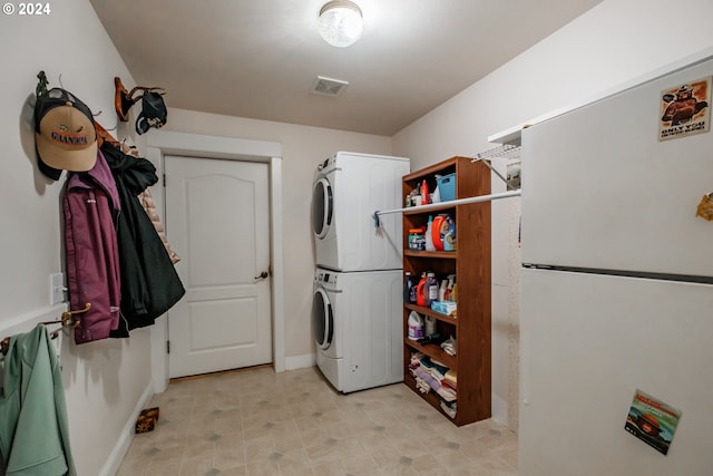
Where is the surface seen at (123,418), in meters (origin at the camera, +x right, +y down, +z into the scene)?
(-1.41, 1.09, 1.84)

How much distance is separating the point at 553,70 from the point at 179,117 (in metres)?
2.85

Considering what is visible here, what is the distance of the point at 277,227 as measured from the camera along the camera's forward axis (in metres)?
2.98

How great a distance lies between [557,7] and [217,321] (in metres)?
3.40

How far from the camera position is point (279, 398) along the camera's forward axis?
248cm

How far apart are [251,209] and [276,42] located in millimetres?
1634

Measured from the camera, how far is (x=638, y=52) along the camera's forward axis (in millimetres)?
1399

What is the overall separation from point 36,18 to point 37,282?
934mm

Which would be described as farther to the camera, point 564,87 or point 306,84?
point 306,84

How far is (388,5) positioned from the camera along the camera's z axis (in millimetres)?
1513

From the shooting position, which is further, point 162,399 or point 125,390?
point 162,399

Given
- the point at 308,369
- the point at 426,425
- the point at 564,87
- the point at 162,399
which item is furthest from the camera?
the point at 308,369

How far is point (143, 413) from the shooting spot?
213cm

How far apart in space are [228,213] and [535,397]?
2783 millimetres

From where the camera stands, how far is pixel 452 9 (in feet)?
5.10

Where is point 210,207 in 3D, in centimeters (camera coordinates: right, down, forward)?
(-140, -29, 291)

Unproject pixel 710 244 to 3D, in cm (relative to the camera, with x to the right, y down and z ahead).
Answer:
(83, 2, 72)

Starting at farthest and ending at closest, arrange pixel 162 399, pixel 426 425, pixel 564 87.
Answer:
pixel 162 399
pixel 426 425
pixel 564 87

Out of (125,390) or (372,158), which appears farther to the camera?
(372,158)

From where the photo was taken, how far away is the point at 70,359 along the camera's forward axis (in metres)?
1.27

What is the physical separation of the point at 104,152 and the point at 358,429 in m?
2.20

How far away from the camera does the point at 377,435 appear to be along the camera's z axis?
78.4 inches

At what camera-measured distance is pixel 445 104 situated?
8.59 ft
